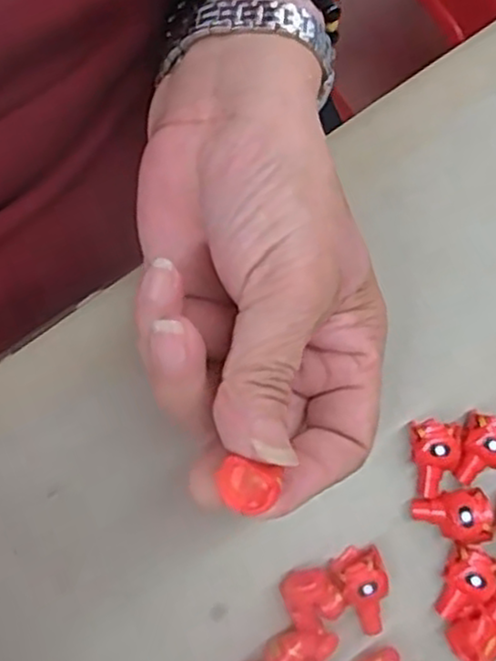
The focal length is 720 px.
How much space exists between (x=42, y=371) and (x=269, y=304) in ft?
0.36

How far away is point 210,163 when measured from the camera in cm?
21.4

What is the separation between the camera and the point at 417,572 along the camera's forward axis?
0.854 feet

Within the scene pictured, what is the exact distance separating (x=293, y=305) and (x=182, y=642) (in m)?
0.13

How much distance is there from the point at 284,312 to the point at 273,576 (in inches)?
4.13

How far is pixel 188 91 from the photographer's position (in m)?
0.23

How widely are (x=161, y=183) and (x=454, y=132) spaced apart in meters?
0.13

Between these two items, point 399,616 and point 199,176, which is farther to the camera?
point 399,616

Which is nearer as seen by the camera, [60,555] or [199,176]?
[199,176]

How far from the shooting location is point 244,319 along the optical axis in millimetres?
207

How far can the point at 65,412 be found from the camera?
26.7cm

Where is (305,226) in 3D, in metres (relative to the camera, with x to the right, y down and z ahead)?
(0.016, -0.030, 0.204)

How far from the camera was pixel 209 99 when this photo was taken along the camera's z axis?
0.729ft

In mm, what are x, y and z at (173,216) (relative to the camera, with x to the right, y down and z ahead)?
(-24, -37, 228)

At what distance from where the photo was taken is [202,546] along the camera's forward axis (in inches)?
10.21

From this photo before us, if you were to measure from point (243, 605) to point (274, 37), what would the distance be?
192mm

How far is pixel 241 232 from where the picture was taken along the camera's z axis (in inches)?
8.09

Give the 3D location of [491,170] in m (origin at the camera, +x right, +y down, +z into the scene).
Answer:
(0.095, -0.064, 0.279)

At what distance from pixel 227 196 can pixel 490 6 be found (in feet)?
1.57

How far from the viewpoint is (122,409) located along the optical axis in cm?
26.4
